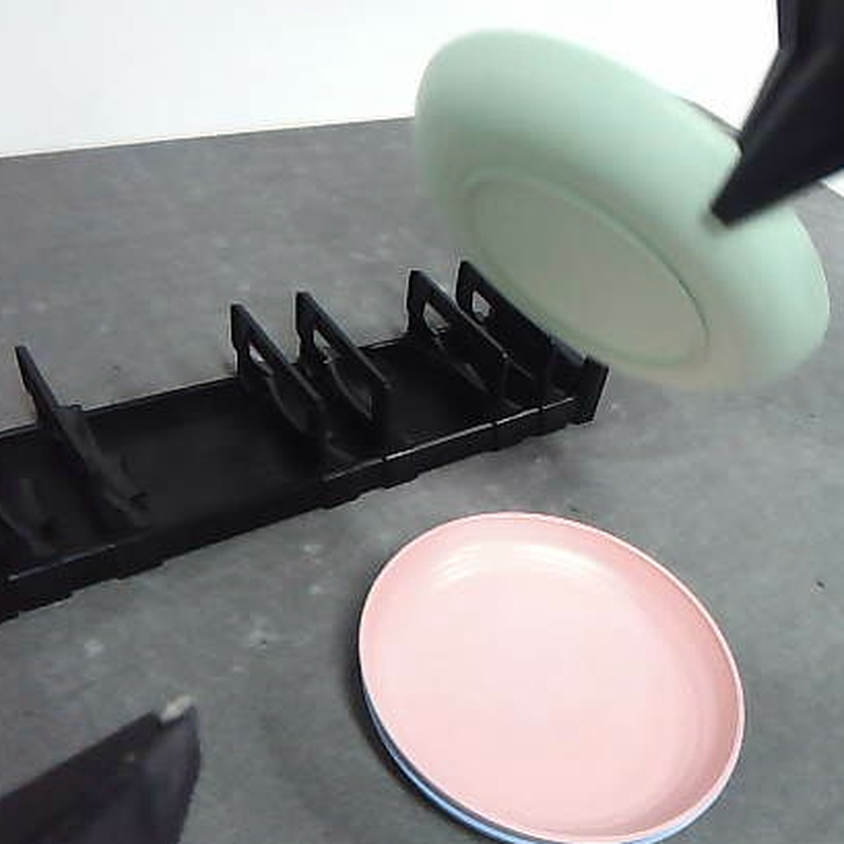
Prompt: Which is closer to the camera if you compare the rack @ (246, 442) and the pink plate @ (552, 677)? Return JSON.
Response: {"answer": "pink plate"}

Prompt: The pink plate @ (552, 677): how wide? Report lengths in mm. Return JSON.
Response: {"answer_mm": 200}

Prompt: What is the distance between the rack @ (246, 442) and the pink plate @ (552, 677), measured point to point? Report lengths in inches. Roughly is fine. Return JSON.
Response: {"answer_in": 9}

